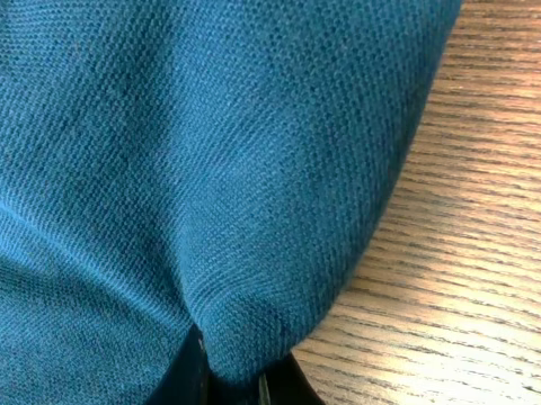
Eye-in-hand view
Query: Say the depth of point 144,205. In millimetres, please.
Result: 94 mm
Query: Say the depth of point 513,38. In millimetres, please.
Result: 79 mm
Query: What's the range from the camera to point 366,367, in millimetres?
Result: 100 mm
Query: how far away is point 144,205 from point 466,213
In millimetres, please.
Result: 78 mm
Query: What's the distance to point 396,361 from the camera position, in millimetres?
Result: 98 mm
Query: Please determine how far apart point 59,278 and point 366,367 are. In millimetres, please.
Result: 92 mm
